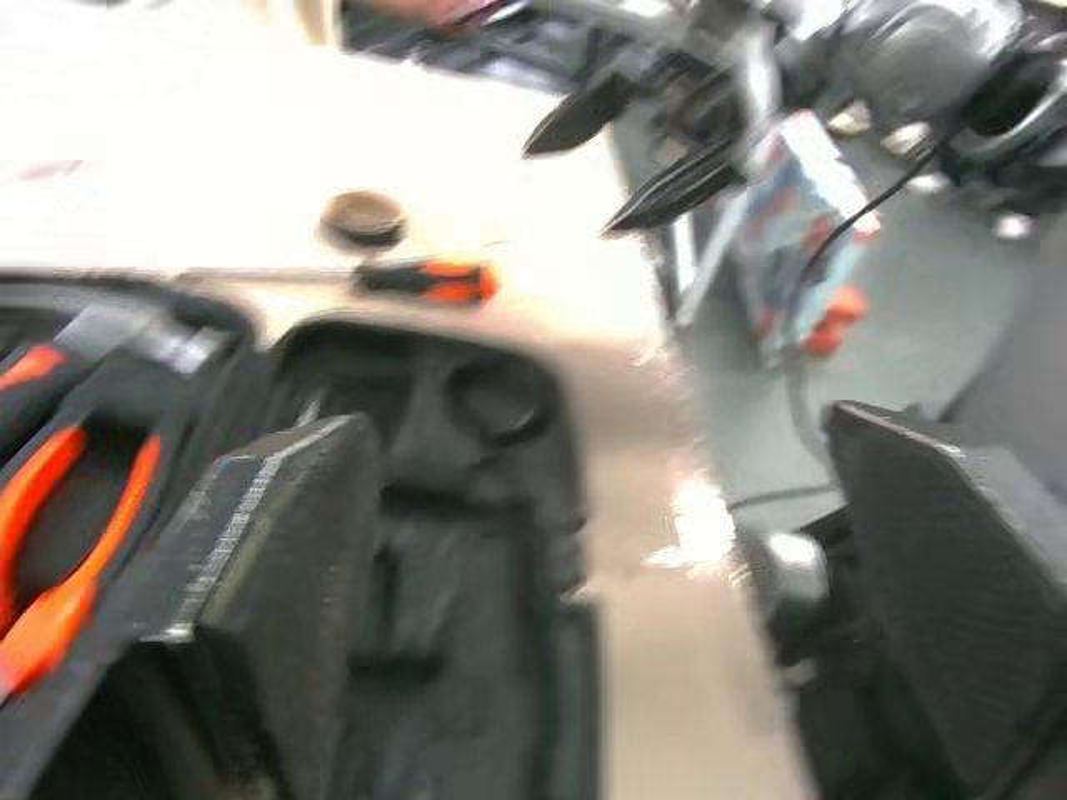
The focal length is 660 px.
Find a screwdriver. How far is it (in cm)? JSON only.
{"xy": [442, 282], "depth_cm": 38.1}
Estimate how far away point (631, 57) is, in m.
0.325
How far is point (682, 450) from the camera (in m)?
0.351
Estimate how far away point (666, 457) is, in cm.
34.3
